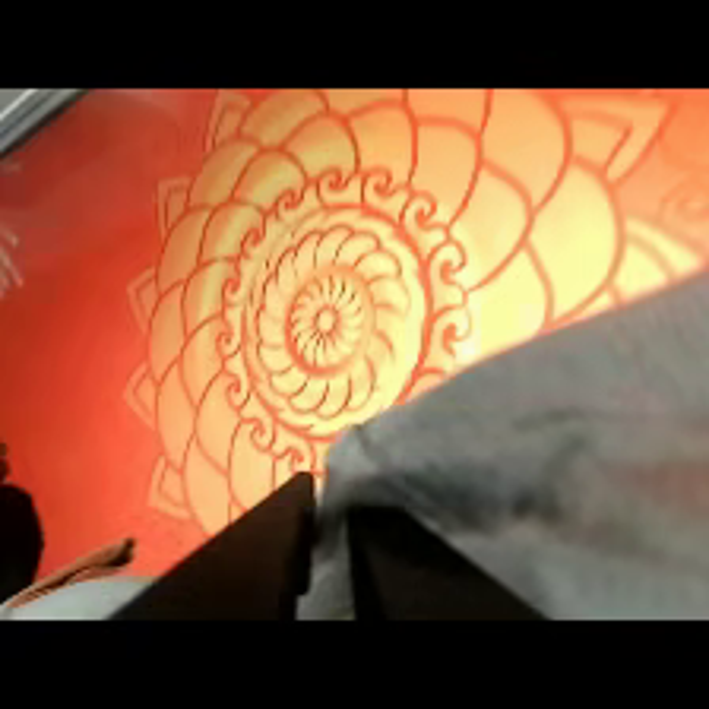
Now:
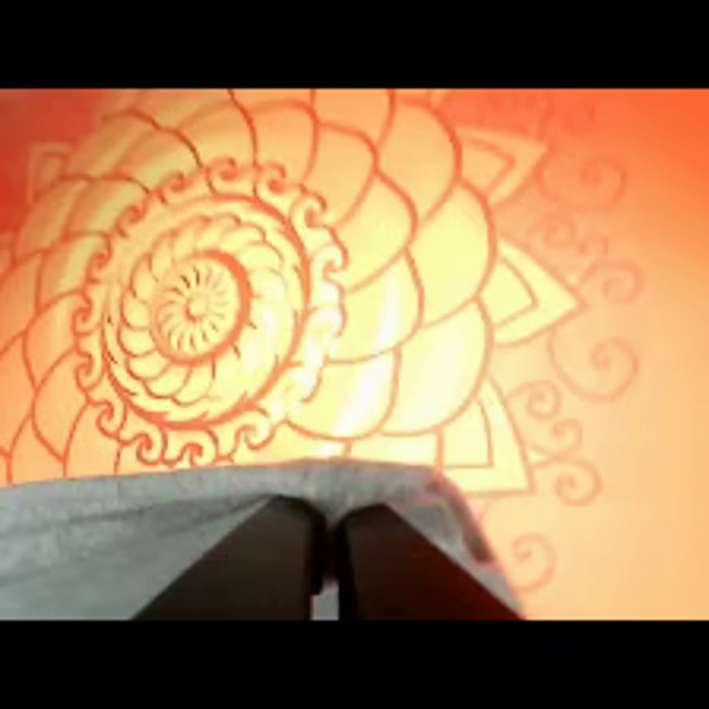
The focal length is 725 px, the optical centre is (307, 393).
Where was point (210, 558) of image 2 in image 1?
on the gripper
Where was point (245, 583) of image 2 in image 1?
on the gripper
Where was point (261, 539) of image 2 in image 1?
on the gripper
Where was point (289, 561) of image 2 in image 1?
on the gripper
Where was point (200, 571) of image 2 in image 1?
on the gripper
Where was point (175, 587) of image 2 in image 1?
on the gripper
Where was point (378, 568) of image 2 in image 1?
on the gripper
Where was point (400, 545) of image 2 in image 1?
on the gripper
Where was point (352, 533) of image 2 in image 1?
on the gripper
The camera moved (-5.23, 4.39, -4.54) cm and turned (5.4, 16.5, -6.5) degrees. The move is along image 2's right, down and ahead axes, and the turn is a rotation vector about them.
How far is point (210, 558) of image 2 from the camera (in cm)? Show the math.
In image 1: it moves with the camera, so can't triangulate
Depth ~ 11.6 cm
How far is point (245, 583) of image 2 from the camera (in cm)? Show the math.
In image 1: it moves with the camera, so can't triangulate
Depth ~ 10.8 cm
